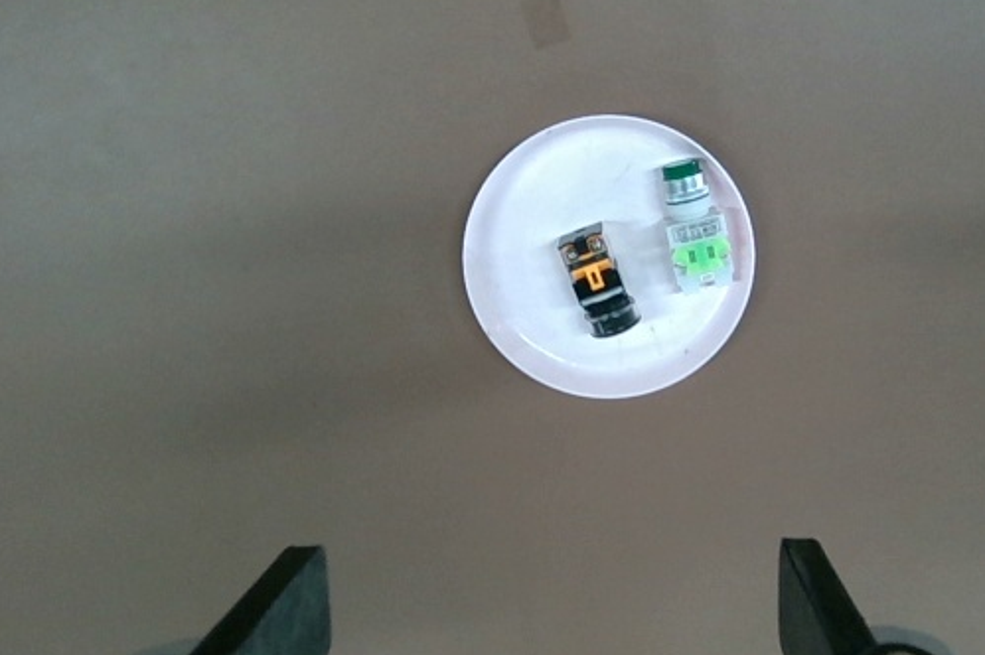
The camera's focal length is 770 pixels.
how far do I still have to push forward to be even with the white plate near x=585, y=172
It's 33.0 cm.
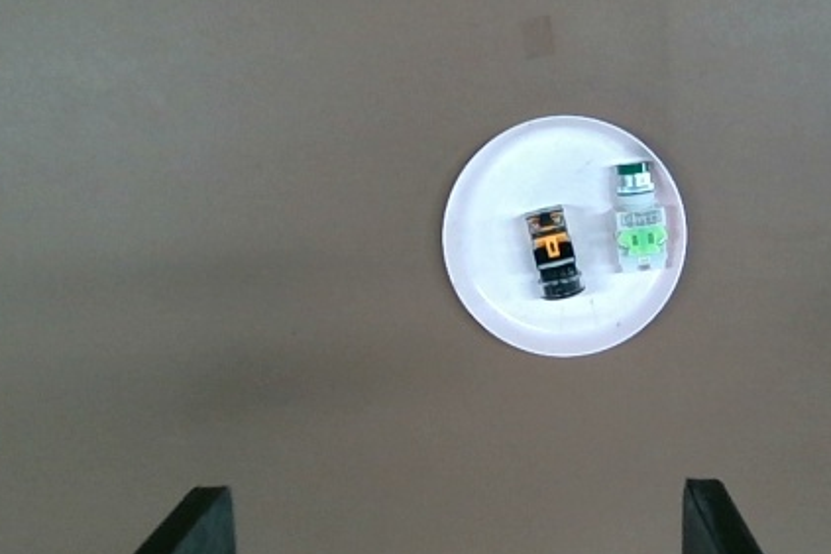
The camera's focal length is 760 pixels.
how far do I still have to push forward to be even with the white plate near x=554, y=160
It's 42.8 cm.
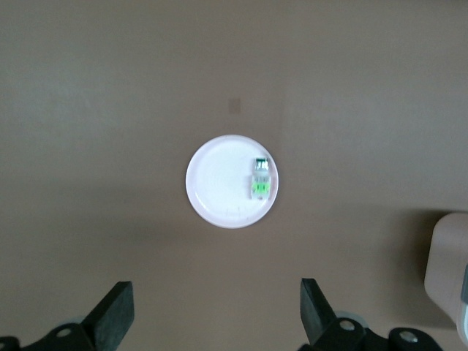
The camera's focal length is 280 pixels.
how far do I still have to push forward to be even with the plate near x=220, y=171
It's 41.9 cm.
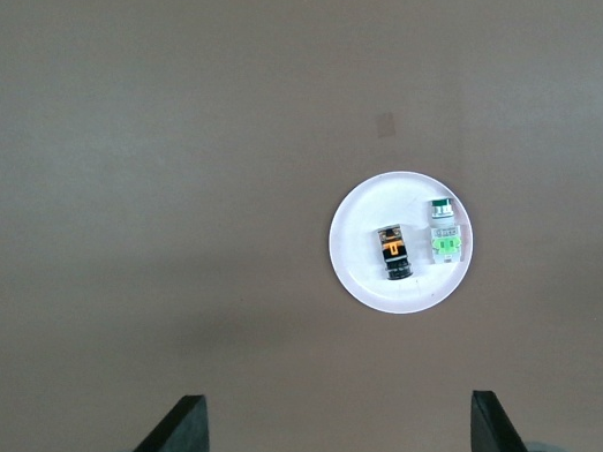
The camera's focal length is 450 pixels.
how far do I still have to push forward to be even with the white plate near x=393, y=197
It's 42.6 cm.
